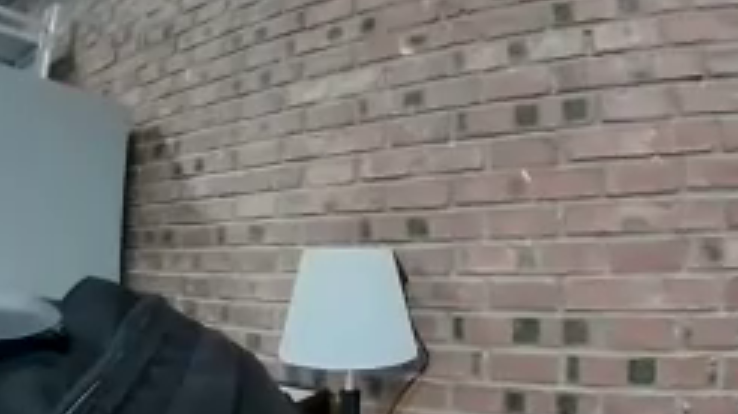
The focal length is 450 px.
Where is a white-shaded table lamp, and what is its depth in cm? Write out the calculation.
Pixel: (349, 322)
Edge pixels: (283, 340), (415, 340)
Span in the image = 415 - 283 = 132 px
Actual span ≈ 19.7 cm
Depth = focal length · actual span / span in the image = 450 · 19.7 / 132 = 67.2 cm
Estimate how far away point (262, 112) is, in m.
1.003
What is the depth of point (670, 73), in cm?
59.9
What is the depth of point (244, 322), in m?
0.979
